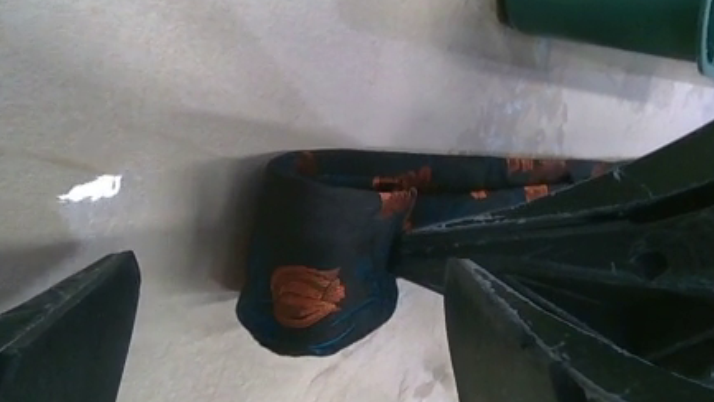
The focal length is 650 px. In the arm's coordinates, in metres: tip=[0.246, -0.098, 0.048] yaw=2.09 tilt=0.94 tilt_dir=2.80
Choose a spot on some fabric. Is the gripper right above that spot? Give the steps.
Fabric: at (333, 215)
Going straight down, the gripper lands at: (177, 218)
Gap right in the image ≈ 0.029 m
Gap up in the image ≈ 0.002 m
Image right, in the arm's axes = (cos(yaw), sin(yaw)) = (cos(2.09), sin(2.09)) = (-0.496, 0.868)
Image up, in the arm's axes = (-sin(yaw), cos(yaw)) = (-0.868, -0.496)
Move = gap right · image right + gap up · image up = 0.029 · (-0.496, 0.868) + 0.002 · (-0.868, -0.496) = (-0.016, 0.024) m
Target = tip + move = (0.246, -0.098) + (-0.016, 0.024) = (0.230, -0.074) m
Length of the move = √((-0.016)² + 0.024²) = 0.029 m
Lined up (within 0.02 m)? 0.029 ≥ 0.02, so no
